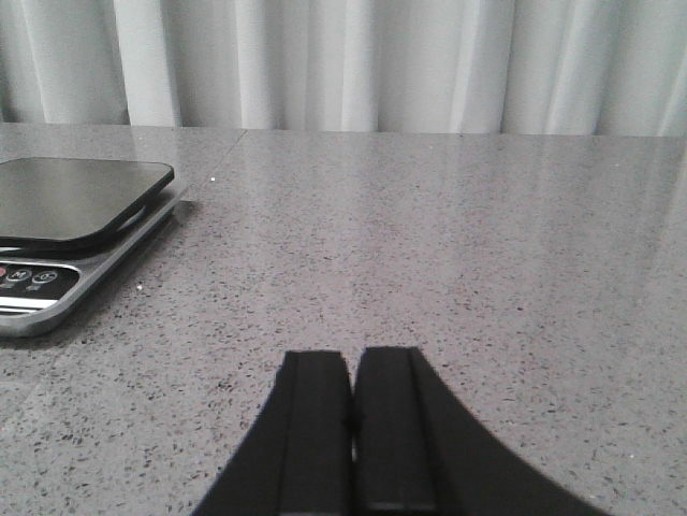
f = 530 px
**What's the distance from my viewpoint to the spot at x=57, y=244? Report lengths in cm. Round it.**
It's roughly 30 centimetres from the lens.

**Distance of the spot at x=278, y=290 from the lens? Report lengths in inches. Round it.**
13 inches from the camera.

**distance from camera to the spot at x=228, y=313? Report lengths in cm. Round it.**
It's about 30 centimetres away.

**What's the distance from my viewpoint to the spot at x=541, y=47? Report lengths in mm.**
Depth: 673 millimetres.

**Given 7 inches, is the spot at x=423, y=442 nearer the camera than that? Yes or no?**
Yes.

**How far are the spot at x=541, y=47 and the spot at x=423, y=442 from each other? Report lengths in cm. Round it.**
70 centimetres or so.

